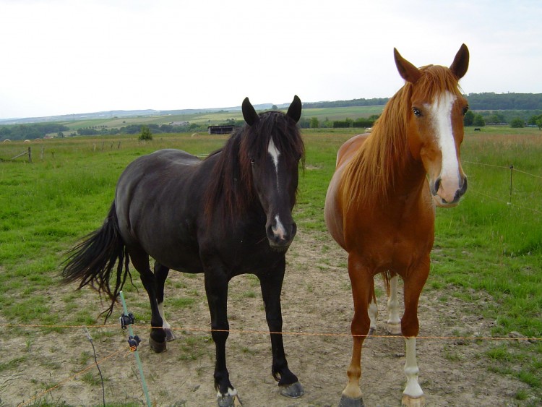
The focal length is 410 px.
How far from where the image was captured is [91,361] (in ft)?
12.1

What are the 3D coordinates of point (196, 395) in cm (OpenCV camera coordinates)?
(-58, 149, 320)

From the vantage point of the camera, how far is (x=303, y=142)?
275 cm

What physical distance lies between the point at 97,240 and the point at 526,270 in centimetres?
519

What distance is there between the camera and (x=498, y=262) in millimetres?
5574

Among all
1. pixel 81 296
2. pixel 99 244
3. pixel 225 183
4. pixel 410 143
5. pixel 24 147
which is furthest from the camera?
pixel 24 147

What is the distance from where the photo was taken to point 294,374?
10.8 feet

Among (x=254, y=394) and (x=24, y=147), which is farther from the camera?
(x=24, y=147)

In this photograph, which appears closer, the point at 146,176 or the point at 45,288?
the point at 146,176

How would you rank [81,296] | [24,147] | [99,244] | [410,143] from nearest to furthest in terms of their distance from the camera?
[410,143]
[99,244]
[81,296]
[24,147]

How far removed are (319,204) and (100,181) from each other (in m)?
6.42

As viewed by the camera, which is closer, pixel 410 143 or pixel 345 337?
pixel 410 143

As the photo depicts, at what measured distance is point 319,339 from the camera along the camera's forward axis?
3.99 metres

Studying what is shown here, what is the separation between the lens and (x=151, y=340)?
3.90 metres

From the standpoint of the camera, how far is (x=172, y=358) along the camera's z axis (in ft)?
12.4

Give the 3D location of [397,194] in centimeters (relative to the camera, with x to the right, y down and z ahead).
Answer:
(86, -6, 279)

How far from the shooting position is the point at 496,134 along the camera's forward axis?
1928 cm

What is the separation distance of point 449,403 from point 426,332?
3.52 feet

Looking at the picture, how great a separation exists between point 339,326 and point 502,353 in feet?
4.81

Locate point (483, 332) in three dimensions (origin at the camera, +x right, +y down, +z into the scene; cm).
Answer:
(204, 125, 396)

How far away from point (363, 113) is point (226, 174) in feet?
197

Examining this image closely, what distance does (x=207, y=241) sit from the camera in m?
3.04

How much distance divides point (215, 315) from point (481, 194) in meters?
7.01
